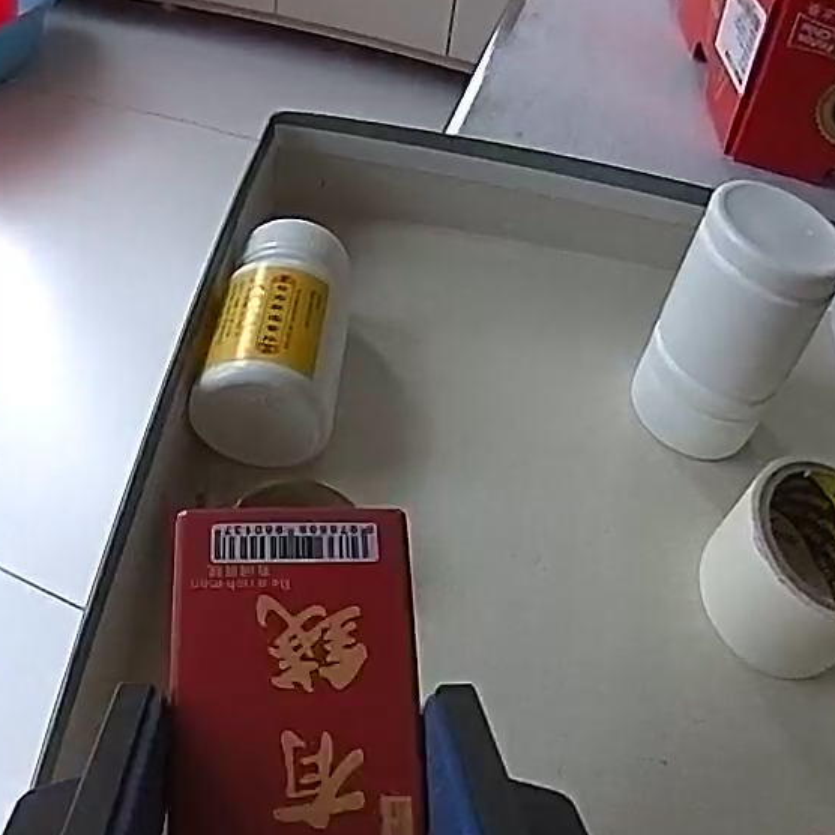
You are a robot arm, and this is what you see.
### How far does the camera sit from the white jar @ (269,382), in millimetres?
211 mm

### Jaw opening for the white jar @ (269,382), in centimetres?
3.1 cm

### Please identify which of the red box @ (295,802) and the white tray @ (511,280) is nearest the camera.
the red box

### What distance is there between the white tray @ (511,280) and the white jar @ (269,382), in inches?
4.3 in

